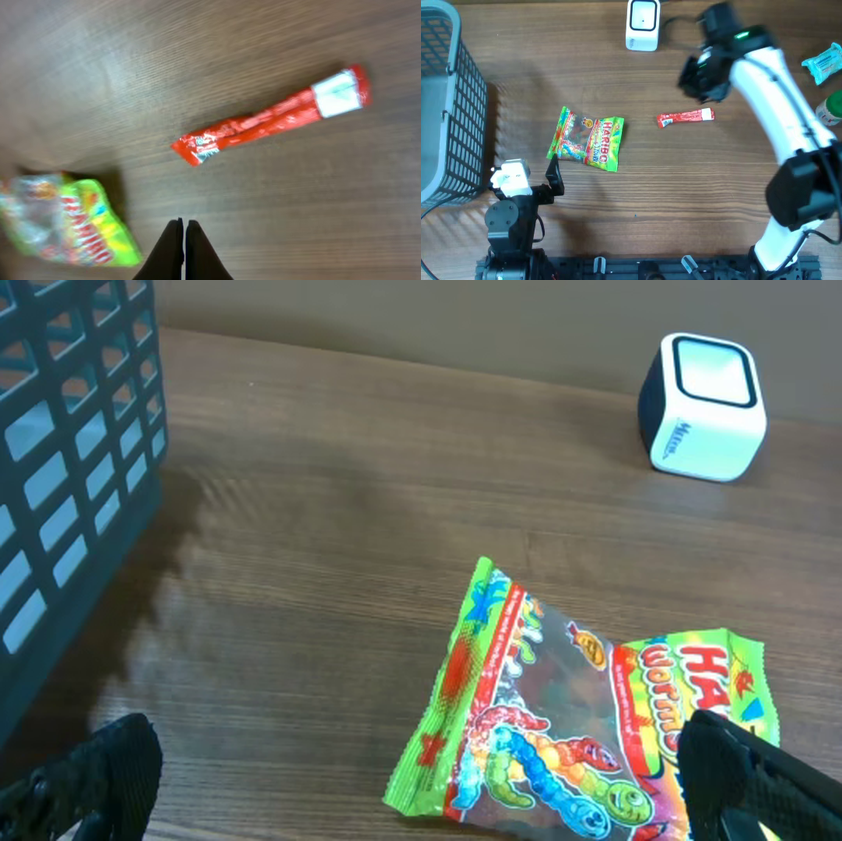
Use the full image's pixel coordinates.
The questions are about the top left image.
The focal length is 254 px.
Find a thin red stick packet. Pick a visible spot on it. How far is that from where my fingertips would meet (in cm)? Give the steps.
Where the fingertips would meet: at (183, 231), depth ≈ 9.5 cm
Thin red stick packet: at (272, 123), depth ≈ 20.6 cm
Ahead = object depth - fingertip depth = 20.6 - 9.5 = 11.1 cm
Right of the fingertips ≈ 7.2 cm
Down from the fingertips ≈ -4.8 cm
Distance = √(ahead² + right² + down²) = √(11.1² + 7.2² + (-4.8)²) = 14.1 cm
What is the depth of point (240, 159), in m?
0.232
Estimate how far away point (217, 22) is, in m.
0.198
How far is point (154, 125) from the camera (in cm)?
24.7
